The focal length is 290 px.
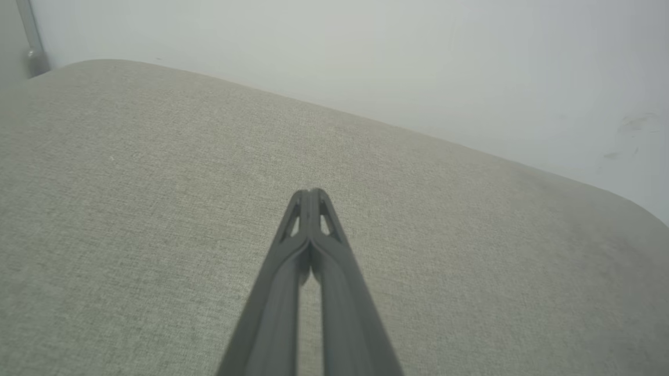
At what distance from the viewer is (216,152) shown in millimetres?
291

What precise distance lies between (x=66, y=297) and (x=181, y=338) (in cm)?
7.4

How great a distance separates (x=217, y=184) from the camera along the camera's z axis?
25.8 cm

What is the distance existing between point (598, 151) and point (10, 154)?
1.08 metres

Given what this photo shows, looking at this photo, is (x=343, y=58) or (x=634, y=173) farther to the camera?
(x=634, y=173)

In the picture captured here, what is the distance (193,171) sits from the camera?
0.26 m

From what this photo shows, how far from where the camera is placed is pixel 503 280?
0.885 ft

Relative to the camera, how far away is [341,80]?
0.63 metres

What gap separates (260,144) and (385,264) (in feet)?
0.62

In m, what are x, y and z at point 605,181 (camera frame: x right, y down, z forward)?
(0.741, -0.016, 0.782)

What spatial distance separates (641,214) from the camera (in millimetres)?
509

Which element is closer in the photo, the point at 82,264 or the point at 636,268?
the point at 82,264

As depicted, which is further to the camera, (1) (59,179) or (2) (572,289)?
(2) (572,289)

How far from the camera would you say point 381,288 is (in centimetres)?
23.0

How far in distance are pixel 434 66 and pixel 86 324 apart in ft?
2.18

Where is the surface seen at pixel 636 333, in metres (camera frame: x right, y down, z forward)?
(0.291, 0.141, 0.272)

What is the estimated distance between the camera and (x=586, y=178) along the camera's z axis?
2.541 feet

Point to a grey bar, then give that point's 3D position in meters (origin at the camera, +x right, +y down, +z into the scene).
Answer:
(28, 22), at (-0.671, -0.364, 0.552)
